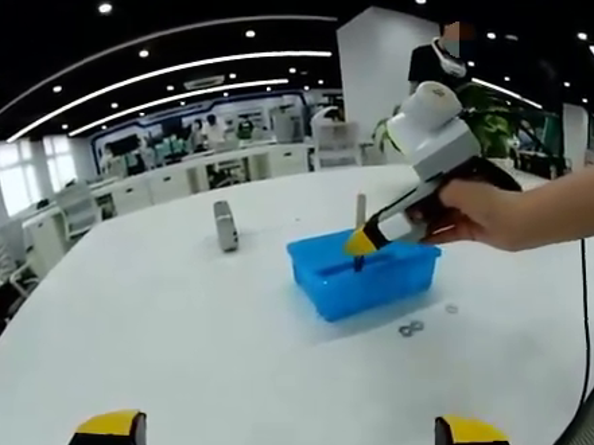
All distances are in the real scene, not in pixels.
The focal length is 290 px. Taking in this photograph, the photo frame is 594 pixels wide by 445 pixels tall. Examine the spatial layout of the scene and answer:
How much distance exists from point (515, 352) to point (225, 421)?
29.0 centimetres

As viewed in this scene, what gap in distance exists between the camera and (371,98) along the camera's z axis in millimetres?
3203

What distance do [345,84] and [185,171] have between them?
2.467 metres

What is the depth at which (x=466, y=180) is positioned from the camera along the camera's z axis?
210 millimetres

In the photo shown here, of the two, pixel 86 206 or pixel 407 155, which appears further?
pixel 86 206

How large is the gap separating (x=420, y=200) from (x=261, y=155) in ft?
9.083

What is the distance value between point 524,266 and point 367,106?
3.359 m

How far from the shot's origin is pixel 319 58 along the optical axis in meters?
4.953

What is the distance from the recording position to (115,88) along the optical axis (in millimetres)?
3820

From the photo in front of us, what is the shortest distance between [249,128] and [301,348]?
5.437 metres

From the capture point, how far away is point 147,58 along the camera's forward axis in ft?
11.544

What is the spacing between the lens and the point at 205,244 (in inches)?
21.72

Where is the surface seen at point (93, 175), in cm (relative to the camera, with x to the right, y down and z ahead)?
(-460.7, -134.7, 528.0)

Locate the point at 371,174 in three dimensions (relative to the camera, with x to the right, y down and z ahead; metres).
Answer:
(0.286, -0.197, 1.078)

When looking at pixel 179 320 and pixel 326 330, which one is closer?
pixel 326 330

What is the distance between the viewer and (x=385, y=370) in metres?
0.219

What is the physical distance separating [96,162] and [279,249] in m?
6.595

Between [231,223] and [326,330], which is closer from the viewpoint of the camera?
[326,330]

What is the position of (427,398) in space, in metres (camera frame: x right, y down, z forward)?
(0.111, 0.139, 0.182)

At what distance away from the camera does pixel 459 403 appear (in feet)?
0.555

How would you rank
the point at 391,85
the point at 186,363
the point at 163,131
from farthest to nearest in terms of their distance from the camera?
1. the point at 163,131
2. the point at 391,85
3. the point at 186,363

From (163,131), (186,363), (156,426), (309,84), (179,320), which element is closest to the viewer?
(156,426)

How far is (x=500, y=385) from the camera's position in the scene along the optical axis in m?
0.175
